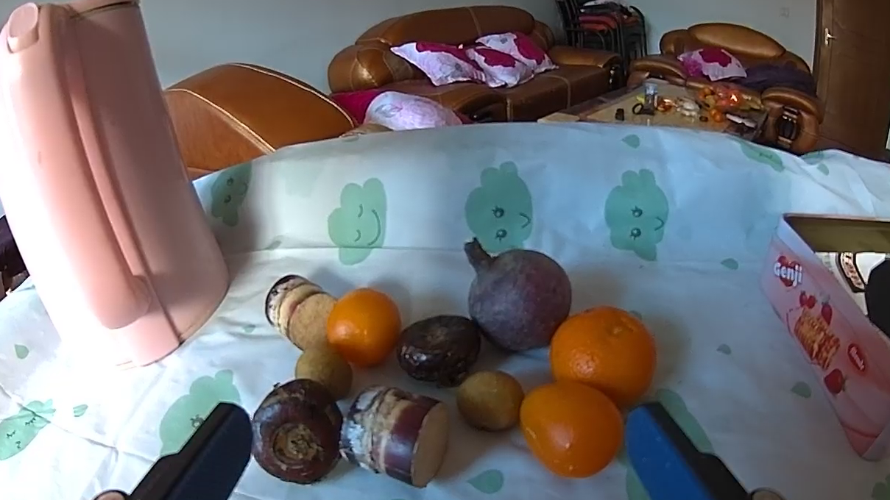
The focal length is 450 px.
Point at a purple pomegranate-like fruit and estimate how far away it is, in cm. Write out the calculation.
Pixel: (519, 296)
Opposite edges: (468, 295), (571, 295)
Size in pixels = 571 - 468 = 103 px
Real size ≈ 4.7 cm
Depth = focal length · real size / size in pixels = 450 · 4.7 / 103 = 20.5 cm
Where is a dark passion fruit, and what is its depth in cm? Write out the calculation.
Pixel: (438, 350)
Opposite edges: (400, 336), (477, 359)
Size in pixels = √((477 - 400)² + (359 - 336)²) = 80 px
Real size ≈ 3.6 cm
Depth = focal length · real size / size in pixels = 450 · 3.6 / 80 = 20.2 cm
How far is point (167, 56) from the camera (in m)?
1.674
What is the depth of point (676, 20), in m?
3.209
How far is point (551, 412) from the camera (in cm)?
15.1
